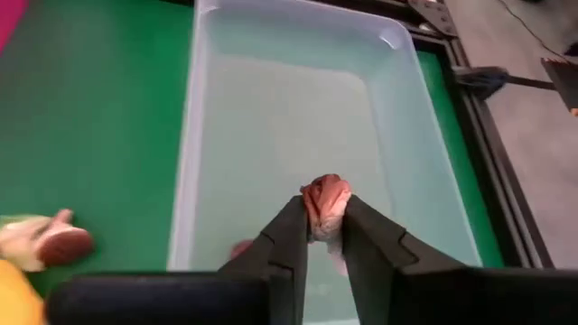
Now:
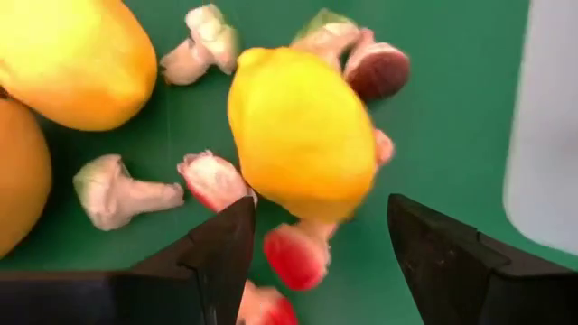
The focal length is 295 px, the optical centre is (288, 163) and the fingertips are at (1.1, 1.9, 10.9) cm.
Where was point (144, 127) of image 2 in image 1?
out of view
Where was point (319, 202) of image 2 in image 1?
out of view
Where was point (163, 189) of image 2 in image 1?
out of view
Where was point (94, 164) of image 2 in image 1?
out of view
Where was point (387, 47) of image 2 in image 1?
[69, 227]
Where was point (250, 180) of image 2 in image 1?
out of view
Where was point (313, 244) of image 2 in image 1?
out of view
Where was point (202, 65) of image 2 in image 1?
out of view
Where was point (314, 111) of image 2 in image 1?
out of view
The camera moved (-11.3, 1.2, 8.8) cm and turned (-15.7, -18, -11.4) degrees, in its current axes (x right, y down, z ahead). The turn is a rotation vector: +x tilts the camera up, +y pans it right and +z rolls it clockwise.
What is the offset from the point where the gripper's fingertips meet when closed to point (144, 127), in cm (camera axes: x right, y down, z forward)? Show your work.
Match in image 1: out of view, so can't triangulate
Estimated depth ≈ 13.5 cm
Right of the camera = (x − centre x) × depth / focal length = (144 − 288) × 13.5 / 295 = -6.6 cm
Down from the camera = (y − centre y) × depth / focal length = (127 − 163) × 13.5 / 295 = -1.6 cm
Offset = (right, down, depth) − fingertips = (-6.6, -1.6, 13.5) − (1.1, 1.9, 10.9) = (-7.7, -3.5, 2.6) cm
Would closing now pinch that exact spot? no
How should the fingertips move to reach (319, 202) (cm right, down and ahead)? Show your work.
Match in image 1: out of view, so can't triangulate
Estimated depth ≈ 10.0 cm
Right of the camera = (x − centre x) × depth / focal length = (319 − 288) × 10.0 / 295 = 1.1 cm
Down from the camera = (y − centre y) × depth / focal length = (202 − 163) × 10.0 / 295 = 1.3 cm
Offset = (right, down, depth) − fingertips = (1.1, 1.3, 10.0) − (1.1, 1.9, 10.9) = (0.0, -0.6, -0.9) cm
Would closing now pinch that exact spot? yes
